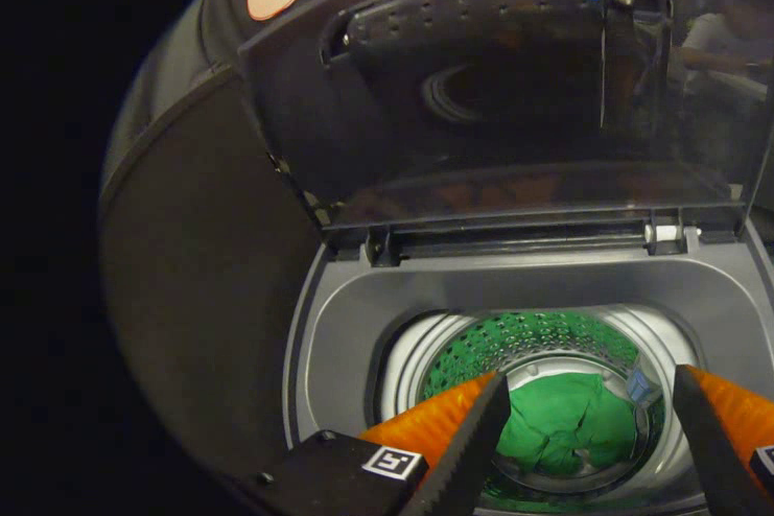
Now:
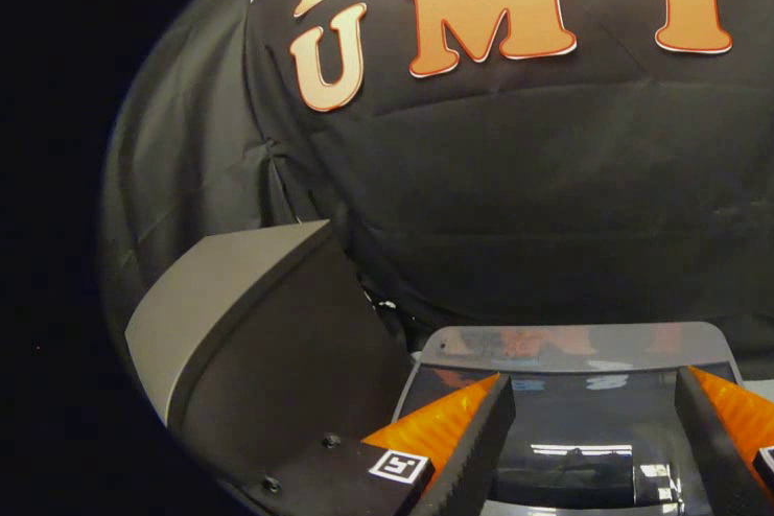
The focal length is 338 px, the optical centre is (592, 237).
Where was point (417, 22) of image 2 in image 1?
out of view
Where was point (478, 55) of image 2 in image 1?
out of view
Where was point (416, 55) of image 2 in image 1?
out of view
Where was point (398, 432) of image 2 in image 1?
on the gripper
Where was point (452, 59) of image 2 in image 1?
out of view
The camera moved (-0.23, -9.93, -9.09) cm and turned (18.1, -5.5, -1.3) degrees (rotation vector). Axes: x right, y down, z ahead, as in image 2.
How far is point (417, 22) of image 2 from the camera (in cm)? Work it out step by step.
Match in image 1: out of view, so can't triangulate
Depth ≈ 52.9 cm
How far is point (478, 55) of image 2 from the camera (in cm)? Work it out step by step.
Match in image 1: out of view, so can't triangulate
Depth ≈ 59.4 cm
